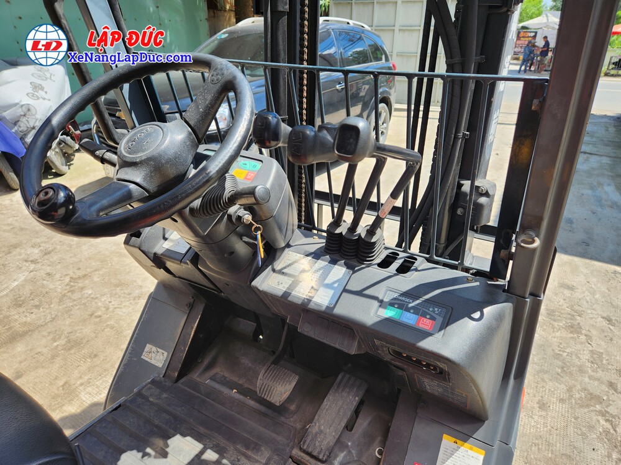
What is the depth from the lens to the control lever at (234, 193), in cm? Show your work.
Edges: (189, 208), (269, 190)
Actual size across the line of sight: about 13.7 cm
Apparent size = sqrt((269 - 189)^2 + (208 - 190)^2) = 82 px
Focal length: about 410 px
Depth = focal length * actual size / apparent size = 410 * 13.7 / 82 = 68.5 cm
